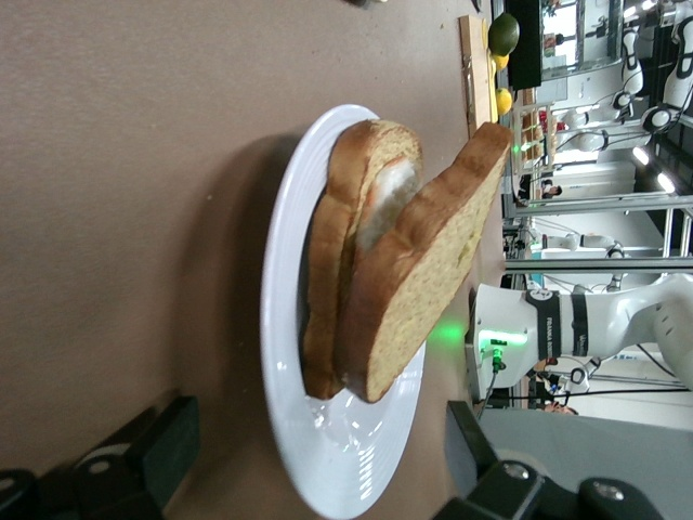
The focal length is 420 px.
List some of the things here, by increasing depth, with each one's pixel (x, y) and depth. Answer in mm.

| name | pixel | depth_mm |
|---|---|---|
| bread slice | [402, 287] | 173 |
| bread slice | [375, 166] | 207 |
| white plate | [340, 454] | 215 |
| green avocado | [504, 34] | 904 |
| yellow lemon | [504, 99] | 1079 |

